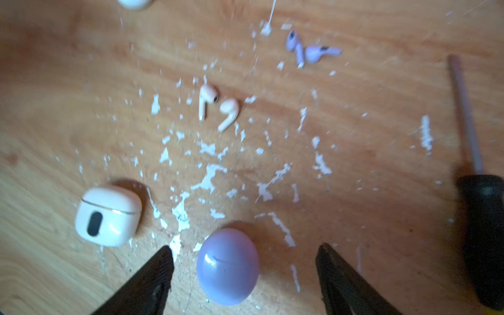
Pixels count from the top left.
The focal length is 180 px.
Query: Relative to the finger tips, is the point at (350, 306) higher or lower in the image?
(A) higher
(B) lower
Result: B
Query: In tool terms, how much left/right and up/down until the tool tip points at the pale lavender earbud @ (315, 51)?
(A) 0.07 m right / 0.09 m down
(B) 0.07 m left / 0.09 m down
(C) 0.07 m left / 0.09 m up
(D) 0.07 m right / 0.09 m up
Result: D
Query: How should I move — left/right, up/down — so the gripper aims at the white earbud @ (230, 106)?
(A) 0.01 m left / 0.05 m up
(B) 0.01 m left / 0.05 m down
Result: A
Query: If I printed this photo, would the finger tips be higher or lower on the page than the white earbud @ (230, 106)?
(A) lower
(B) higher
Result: A
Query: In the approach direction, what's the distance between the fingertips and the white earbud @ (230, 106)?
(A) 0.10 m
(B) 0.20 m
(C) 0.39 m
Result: A
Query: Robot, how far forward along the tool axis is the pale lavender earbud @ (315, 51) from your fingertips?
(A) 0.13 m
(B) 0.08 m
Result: A
